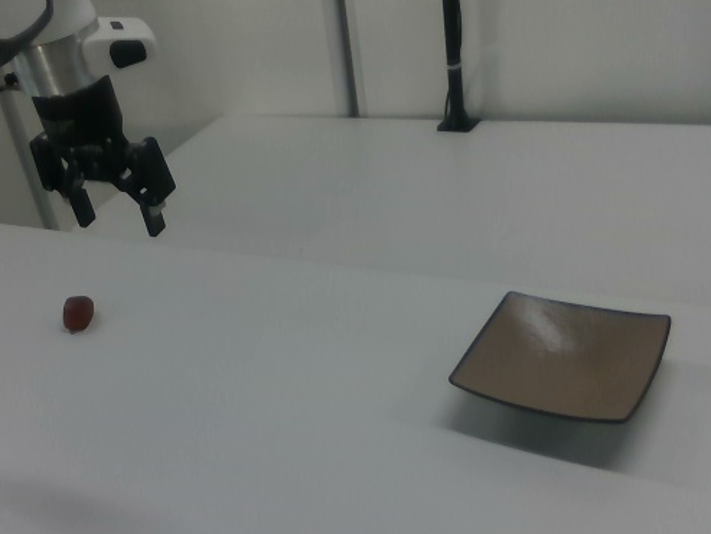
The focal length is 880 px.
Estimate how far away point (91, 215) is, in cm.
93.9
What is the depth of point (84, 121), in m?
0.81
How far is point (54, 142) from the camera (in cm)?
82.9
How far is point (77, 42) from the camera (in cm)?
76.4
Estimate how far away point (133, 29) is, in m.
0.80
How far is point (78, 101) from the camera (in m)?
0.80
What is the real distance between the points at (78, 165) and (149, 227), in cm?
9.1
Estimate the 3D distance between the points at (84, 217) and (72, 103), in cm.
16.3
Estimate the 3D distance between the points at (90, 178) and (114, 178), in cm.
3.9
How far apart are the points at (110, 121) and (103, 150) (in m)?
0.03
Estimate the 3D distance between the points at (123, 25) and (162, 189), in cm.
15.5
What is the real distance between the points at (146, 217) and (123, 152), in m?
0.07
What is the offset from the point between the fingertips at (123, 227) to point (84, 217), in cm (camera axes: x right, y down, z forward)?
-4.3, -1.2, 1.0
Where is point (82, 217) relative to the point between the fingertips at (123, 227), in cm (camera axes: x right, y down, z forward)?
-4.4, -1.1, 0.8
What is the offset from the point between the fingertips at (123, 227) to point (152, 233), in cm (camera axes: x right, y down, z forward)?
3.5, 0.9, -3.3
